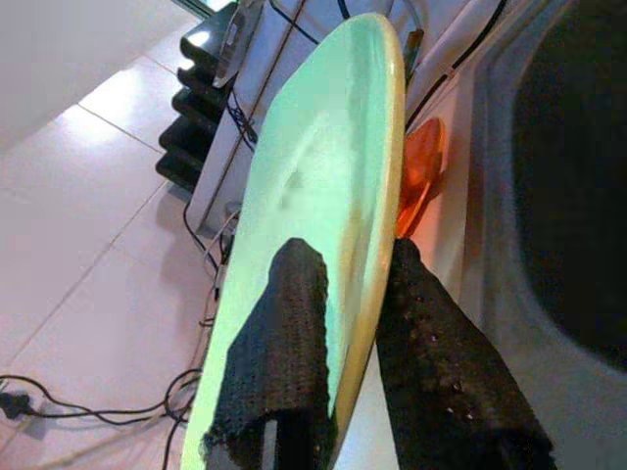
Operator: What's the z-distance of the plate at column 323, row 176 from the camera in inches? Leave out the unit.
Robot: 7.3
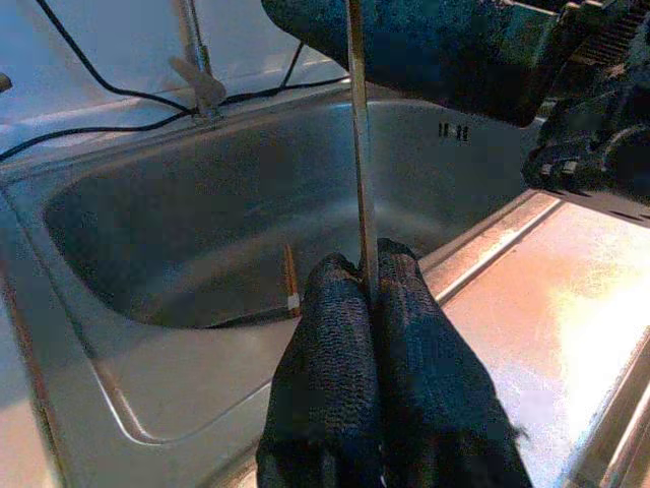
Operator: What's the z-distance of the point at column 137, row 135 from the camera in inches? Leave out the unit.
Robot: 19.9
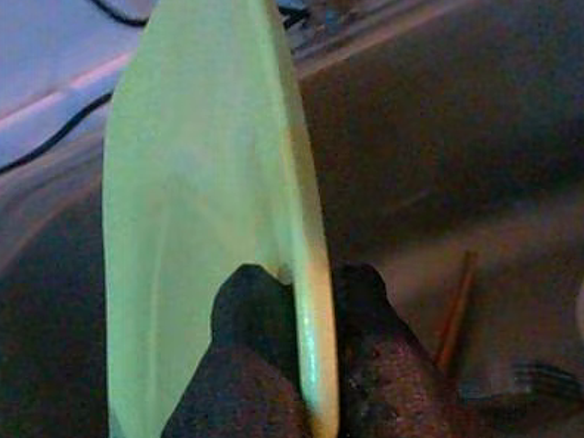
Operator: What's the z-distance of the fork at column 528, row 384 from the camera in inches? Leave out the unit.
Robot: 12.8
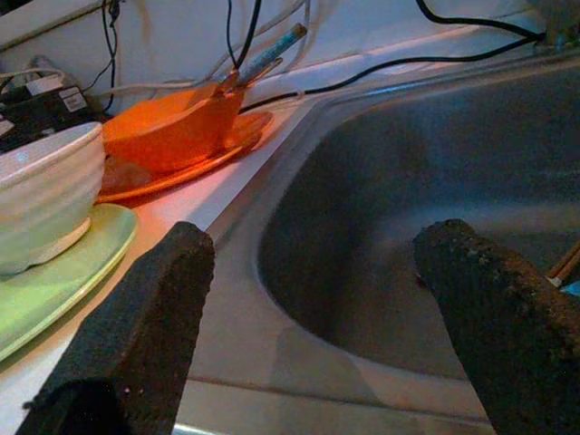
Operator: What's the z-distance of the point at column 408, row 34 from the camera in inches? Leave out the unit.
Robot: 18.3
